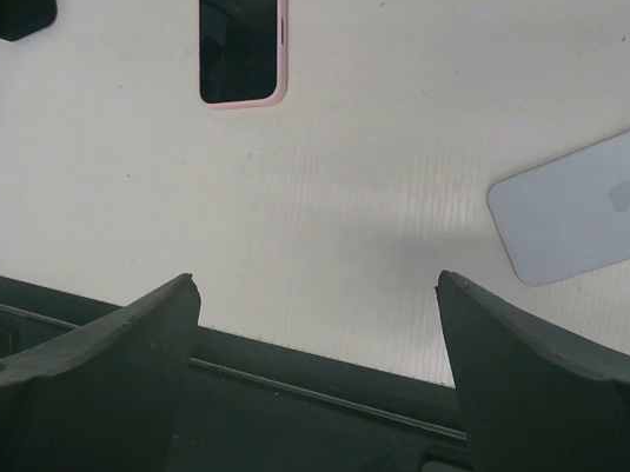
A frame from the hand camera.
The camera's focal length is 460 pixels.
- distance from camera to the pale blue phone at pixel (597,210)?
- 0.271 metres
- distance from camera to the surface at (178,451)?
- 0.398 metres
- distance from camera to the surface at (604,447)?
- 0.062 metres
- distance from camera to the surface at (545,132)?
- 0.284 metres
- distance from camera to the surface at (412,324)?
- 0.322 metres
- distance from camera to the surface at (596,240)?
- 0.272 metres
